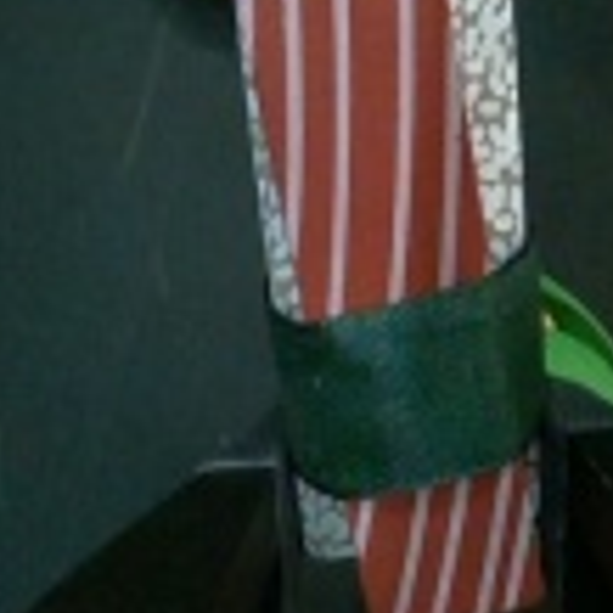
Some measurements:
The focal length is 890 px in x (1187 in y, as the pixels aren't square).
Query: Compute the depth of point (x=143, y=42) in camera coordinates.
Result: roughly 264mm
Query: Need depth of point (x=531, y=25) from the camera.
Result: roughly 266mm
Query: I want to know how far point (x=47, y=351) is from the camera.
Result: roughly 253mm
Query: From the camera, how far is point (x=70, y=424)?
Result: roughly 250mm
